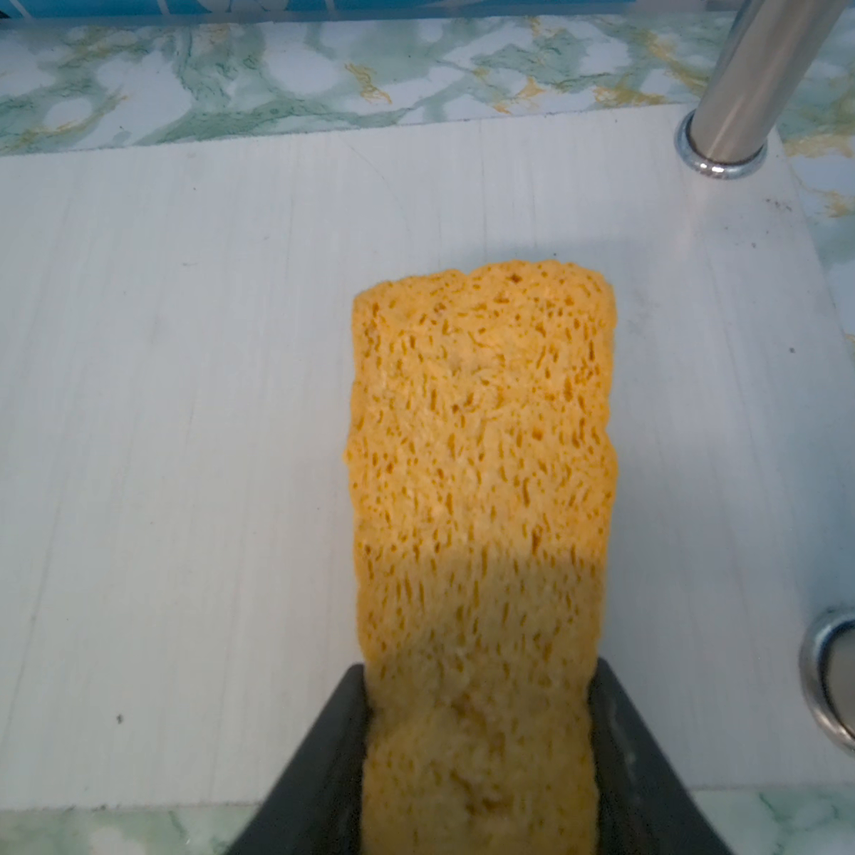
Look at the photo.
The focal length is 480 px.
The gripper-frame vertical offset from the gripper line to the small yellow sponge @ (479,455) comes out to 3.8 cm up.
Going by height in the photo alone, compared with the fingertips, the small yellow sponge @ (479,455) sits higher.
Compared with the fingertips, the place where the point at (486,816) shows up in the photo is lower.
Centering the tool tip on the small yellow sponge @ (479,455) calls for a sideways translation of 0.4 cm right.
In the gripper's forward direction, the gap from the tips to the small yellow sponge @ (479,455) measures 2.0 cm.
